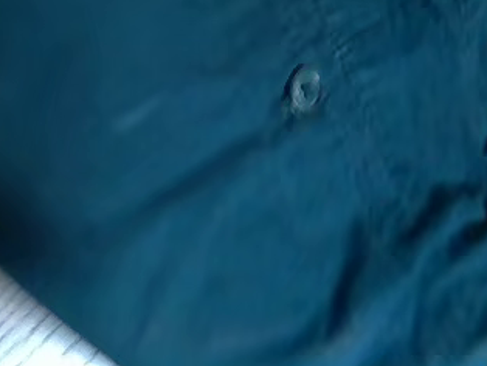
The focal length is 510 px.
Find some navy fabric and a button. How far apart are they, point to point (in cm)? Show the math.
Navy fabric: at (297, 259), depth: about 20.9 cm
Button: at (303, 89), depth: about 19.9 cm
Gap in the image plane: about 6.8 cm
Depth gap = 20.9 - 19.9 = 1.0 cm
Straight-line distance = sqrt(gap in the image plane^2 + depth gap^2) = sqrt(6.8^2 + 1.0^2) = 6.9 cm
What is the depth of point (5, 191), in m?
0.152
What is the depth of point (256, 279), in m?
0.199
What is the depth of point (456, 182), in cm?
25.2
